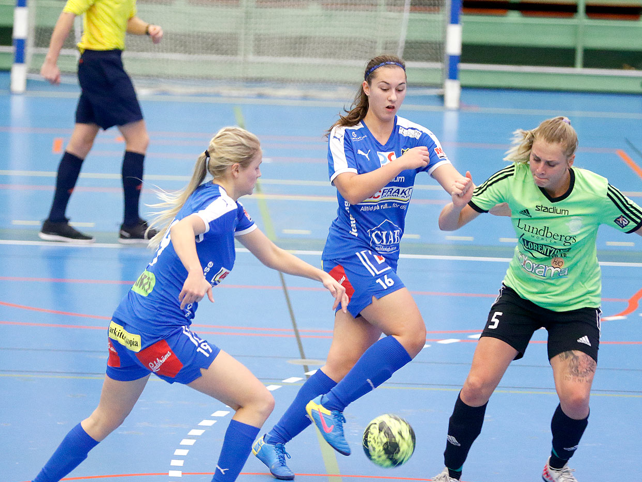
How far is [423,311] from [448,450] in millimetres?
4946

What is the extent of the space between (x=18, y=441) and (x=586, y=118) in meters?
19.6

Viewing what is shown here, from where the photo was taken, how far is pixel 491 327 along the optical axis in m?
7.53

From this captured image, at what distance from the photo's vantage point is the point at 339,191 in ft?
25.9

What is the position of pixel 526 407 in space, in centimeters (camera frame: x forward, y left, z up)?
(944, -109, -88)

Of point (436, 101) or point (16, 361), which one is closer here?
point (16, 361)

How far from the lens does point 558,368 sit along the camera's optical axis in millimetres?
7261

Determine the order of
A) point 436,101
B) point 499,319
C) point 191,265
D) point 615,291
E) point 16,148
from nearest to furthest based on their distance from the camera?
point 191,265 → point 499,319 → point 615,291 → point 16,148 → point 436,101

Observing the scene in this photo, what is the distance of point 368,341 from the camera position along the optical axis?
815cm

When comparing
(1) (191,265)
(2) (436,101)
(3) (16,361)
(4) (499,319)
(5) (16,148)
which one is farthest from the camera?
(2) (436,101)

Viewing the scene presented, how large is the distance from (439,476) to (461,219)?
112cm

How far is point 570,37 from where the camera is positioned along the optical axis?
32020mm

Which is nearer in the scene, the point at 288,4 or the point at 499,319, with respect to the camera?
the point at 499,319

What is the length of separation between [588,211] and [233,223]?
5.16 ft

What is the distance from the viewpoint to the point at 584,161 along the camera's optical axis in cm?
2135

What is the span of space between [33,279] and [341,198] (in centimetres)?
531

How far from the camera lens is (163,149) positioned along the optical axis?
69.5 feet

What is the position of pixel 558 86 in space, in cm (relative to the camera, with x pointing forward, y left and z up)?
(3157, -420, 274)

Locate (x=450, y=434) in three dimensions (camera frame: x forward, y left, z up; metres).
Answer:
(7.47, -0.54, -0.81)

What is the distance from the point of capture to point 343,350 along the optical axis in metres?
8.00

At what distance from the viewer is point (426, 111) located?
88.2 ft

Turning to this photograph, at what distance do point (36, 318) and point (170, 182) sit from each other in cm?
669

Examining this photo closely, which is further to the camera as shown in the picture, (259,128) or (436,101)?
(436,101)
